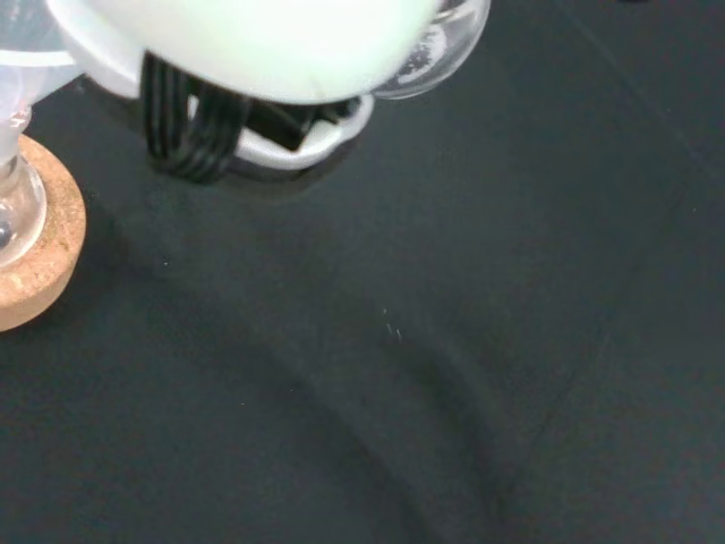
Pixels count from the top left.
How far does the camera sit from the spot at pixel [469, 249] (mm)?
405 mm
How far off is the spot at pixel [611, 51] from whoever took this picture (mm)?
572 mm
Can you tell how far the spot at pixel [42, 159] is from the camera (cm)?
27.0 cm
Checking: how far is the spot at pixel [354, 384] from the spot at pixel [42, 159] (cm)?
16.6 cm
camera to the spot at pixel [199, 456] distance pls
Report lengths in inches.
11.2 in
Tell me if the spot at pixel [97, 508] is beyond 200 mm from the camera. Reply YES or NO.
YES
